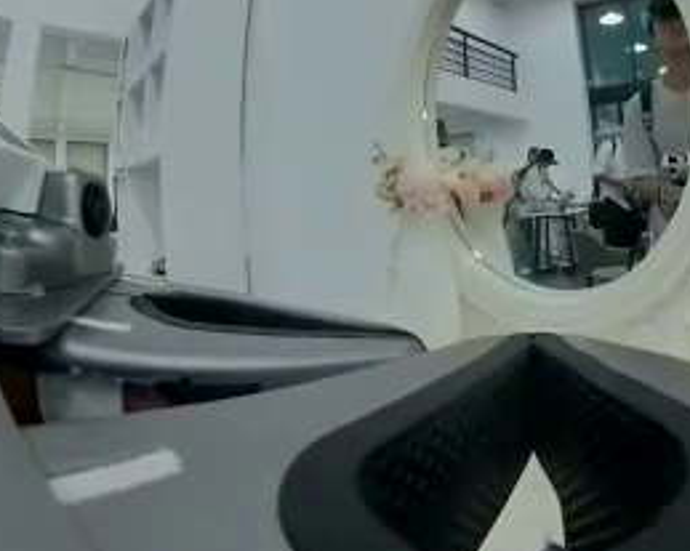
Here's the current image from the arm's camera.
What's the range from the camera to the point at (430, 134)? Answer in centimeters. 64.6 centimeters
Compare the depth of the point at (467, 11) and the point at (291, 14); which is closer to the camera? The point at (467, 11)
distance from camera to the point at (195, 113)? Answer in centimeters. 117.3 centimeters
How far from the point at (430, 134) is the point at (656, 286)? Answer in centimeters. 43.0 centimeters
